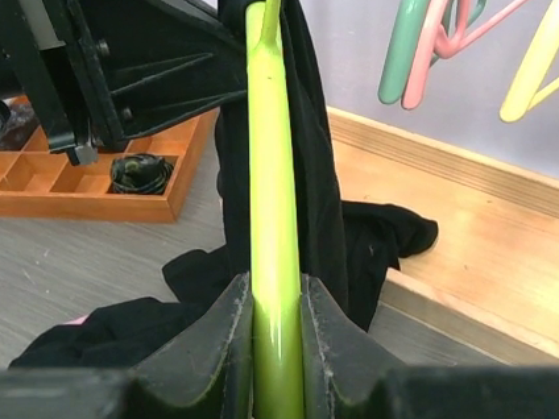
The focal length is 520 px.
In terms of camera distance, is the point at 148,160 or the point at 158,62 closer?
the point at 158,62

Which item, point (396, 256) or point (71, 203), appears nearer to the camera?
point (396, 256)

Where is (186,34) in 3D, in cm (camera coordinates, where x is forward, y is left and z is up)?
(20.8, 3.7, 6.9)

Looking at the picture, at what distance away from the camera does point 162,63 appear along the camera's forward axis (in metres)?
0.211

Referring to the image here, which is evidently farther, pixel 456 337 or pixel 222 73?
pixel 456 337

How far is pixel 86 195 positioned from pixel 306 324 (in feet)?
2.121

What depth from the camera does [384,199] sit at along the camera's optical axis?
2.269 feet

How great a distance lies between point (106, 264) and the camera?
0.670 meters

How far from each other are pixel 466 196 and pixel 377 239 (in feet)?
0.626

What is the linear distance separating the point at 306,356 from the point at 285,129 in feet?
0.230

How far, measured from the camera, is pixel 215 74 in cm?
22.4

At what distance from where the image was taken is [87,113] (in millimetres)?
207

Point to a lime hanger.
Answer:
(272, 125)

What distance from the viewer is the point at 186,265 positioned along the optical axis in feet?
2.064

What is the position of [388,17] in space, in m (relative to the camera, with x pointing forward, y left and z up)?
(0.670, -0.140, 0.247)

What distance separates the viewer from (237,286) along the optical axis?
13.1 centimetres

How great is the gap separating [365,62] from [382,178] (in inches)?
6.50

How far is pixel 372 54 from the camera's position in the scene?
71.6cm
